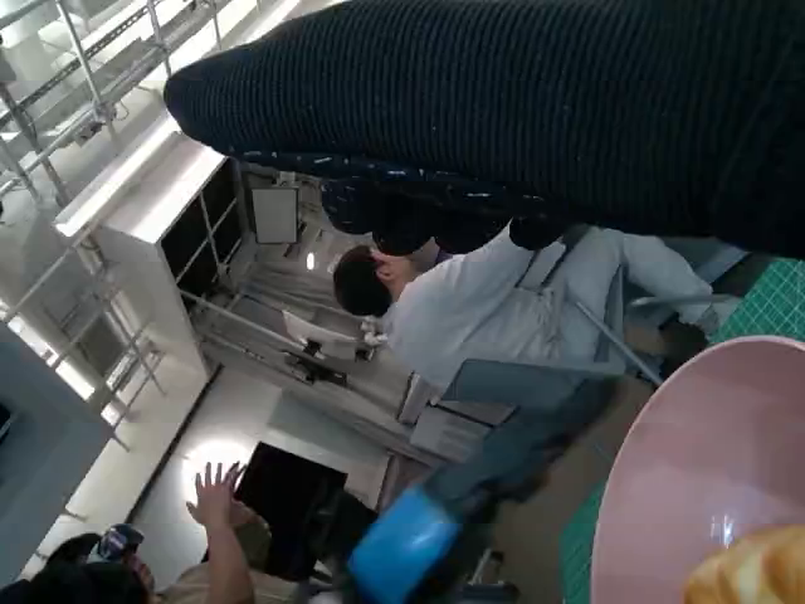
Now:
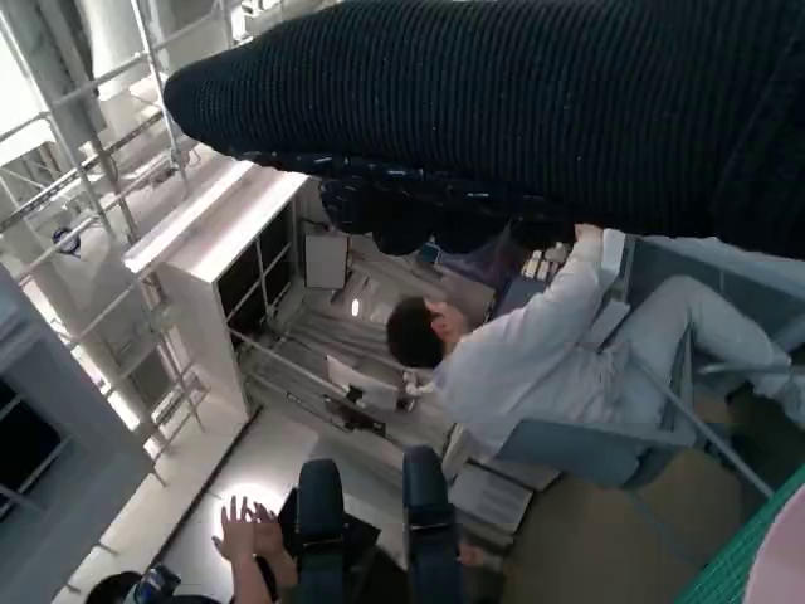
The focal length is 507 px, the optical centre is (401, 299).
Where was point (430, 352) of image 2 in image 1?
[377, 300]
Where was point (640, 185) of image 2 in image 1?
on the gripper
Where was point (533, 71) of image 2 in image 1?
on the gripper
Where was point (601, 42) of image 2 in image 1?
on the gripper
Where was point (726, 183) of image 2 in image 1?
on the gripper
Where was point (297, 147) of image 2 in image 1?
on the gripper
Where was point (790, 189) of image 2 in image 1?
on the gripper
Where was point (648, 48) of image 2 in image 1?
on the gripper
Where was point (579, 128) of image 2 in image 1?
on the gripper
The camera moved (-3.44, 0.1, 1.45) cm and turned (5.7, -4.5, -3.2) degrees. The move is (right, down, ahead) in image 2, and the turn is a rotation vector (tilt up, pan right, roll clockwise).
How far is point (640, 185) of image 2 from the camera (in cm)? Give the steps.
Match in image 1: it moves with the camera, so can't triangulate
Depth by eye ≈ 7.6 cm
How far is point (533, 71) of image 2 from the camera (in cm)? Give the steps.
Match in image 1: it moves with the camera, so can't triangulate
Depth by eye ≈ 7.7 cm
